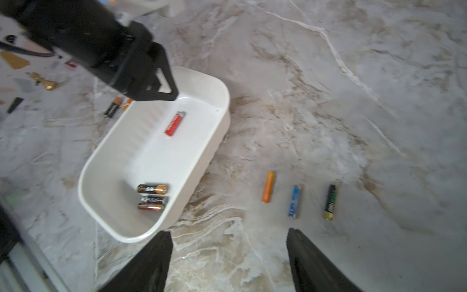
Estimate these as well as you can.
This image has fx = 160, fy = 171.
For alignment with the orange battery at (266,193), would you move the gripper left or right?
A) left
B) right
B
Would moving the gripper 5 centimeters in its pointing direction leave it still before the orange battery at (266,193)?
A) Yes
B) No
A
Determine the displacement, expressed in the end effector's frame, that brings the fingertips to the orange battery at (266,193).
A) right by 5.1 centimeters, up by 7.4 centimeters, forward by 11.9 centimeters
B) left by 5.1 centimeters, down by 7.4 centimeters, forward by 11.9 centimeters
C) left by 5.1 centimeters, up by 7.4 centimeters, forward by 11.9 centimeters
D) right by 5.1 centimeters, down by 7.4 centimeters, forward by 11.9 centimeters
D
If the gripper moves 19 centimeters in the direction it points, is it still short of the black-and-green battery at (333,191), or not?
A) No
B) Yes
A
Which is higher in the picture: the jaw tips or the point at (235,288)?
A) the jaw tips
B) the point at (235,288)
A
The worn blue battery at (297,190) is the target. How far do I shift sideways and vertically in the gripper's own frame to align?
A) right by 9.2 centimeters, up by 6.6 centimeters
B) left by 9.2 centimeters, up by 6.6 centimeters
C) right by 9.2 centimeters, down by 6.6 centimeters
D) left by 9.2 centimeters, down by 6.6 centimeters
C
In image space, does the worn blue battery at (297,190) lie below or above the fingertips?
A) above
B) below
A
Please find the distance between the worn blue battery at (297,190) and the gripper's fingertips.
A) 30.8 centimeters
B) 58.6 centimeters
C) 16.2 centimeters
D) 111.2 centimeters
C
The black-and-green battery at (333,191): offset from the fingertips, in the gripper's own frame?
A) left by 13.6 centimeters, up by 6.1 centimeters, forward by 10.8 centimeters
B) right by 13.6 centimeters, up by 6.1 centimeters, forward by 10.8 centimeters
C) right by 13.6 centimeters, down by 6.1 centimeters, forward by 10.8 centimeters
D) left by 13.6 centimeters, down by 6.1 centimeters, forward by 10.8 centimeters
C
